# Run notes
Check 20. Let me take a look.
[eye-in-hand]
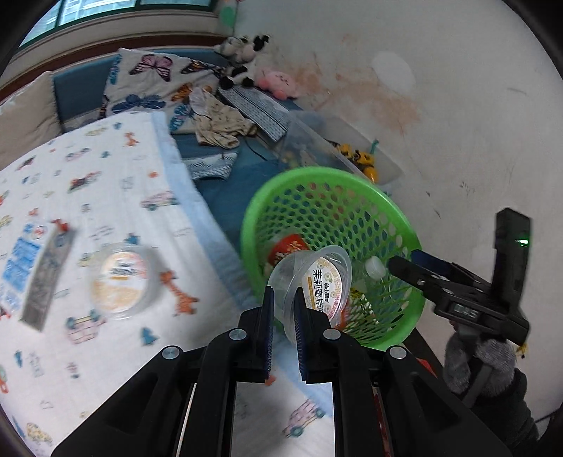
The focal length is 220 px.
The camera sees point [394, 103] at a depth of 64.0 centimetres.
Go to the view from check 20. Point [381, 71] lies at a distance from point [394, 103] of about 15.3 centimetres.
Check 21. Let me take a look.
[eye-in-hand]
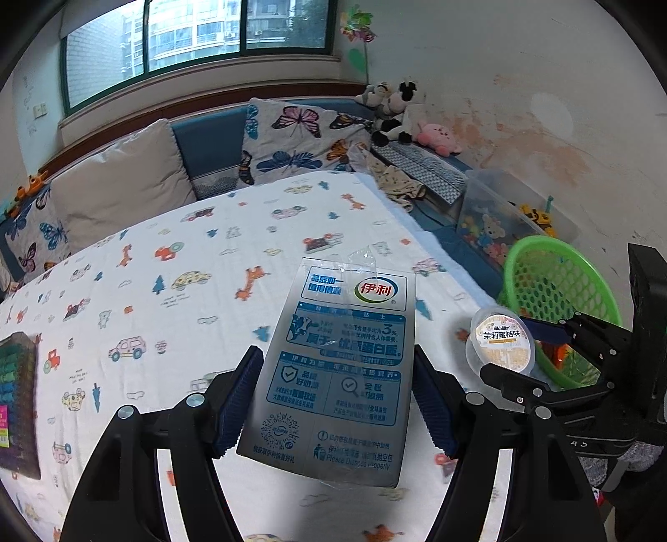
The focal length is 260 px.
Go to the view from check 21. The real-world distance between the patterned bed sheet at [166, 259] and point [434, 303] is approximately 34.3 centimetres.
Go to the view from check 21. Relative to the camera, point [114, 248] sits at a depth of 30.3 centimetres.
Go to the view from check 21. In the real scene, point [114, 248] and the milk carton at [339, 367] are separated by 42.2 centimetres, point to point.
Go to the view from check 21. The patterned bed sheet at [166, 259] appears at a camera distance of 29.4 centimetres.
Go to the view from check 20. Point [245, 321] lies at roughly 8.7 centimetres from the camera.
